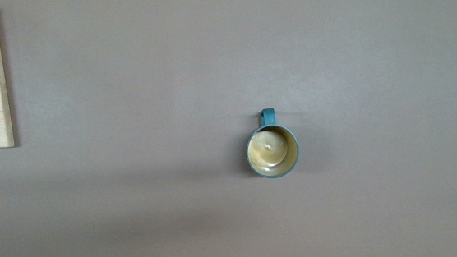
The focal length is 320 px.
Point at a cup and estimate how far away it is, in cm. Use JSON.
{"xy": [273, 149], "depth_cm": 58.0}
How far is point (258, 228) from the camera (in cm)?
60.7
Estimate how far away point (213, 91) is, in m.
0.566
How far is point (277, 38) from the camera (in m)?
0.550
